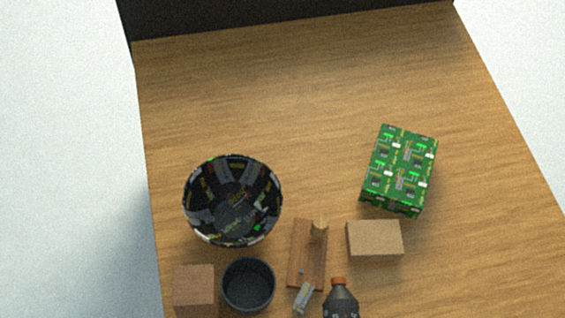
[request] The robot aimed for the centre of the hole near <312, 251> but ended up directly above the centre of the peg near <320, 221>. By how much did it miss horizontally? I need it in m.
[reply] 0.043 meters.
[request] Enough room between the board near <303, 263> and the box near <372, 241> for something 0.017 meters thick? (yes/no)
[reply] Yes.
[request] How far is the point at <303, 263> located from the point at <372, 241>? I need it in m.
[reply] 0.146 meters.
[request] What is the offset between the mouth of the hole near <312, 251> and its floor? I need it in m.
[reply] 0.003 meters.
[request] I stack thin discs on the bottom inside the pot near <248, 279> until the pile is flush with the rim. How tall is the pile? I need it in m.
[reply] 0.066 meters.
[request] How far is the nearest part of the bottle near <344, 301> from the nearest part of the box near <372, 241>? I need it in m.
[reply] 0.048 meters.
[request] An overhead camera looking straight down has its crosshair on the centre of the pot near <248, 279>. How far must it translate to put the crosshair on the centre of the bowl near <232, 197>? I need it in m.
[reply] 0.164 meters.
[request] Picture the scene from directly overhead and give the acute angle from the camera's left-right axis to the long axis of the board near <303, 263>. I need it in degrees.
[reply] 83°.
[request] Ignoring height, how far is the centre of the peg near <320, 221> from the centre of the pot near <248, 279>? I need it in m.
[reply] 0.187 meters.
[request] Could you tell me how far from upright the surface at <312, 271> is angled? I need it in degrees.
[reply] 90°.
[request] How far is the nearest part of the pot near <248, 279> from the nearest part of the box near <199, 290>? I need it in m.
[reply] 0.007 meters.
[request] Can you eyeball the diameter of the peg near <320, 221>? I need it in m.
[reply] 0.032 meters.
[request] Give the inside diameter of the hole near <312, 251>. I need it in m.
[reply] 0.037 meters.
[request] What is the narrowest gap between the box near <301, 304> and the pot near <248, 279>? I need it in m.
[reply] 0.039 meters.
